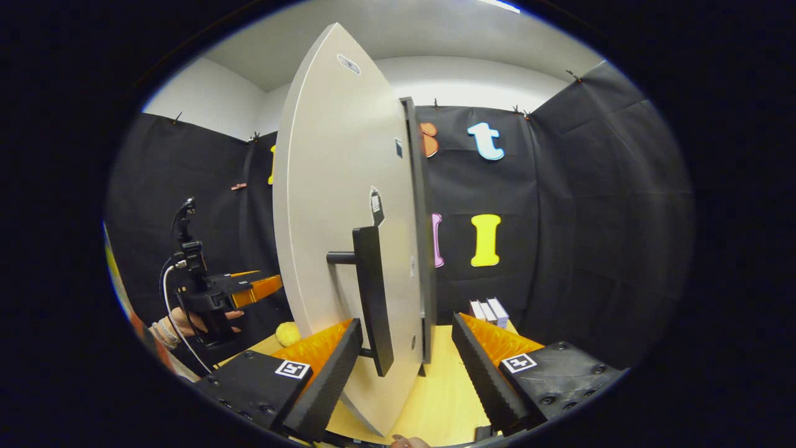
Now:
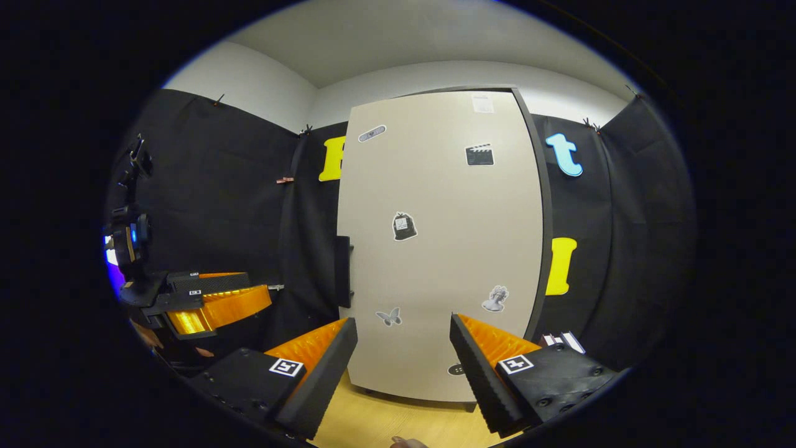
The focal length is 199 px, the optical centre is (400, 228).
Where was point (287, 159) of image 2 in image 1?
[239, 167]
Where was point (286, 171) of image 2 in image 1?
[239, 178]
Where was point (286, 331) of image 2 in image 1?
[259, 323]
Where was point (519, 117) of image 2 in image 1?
[401, 127]
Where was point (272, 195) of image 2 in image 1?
[229, 201]
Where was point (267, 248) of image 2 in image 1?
[231, 249]
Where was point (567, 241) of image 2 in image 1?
[490, 217]
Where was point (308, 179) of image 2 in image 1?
[259, 183]
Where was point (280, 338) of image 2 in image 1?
[256, 331]
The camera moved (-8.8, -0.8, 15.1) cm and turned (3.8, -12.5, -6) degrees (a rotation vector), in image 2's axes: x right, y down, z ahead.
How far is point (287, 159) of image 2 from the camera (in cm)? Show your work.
Same point in image 1: (239, 167)
Lens distortion: too large to triangulate
Depth by eye: about 94.7 cm
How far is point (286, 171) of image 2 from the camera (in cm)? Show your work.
Same point in image 1: (239, 178)
Lens distortion: too large to triangulate
Depth by eye: about 94.5 cm
